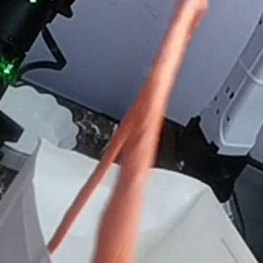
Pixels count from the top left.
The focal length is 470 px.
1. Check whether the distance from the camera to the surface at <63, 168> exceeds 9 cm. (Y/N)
Y.
